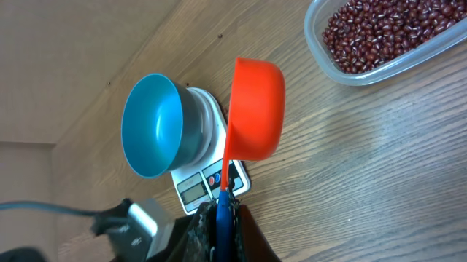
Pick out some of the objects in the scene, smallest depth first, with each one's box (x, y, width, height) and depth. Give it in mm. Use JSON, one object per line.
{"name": "clear plastic container", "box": [304, 0, 163, 86], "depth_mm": 262}
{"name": "white digital kitchen scale", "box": [171, 87, 79, 128], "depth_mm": 415}
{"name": "blue bowl", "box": [121, 74, 81, 104], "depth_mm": 453}

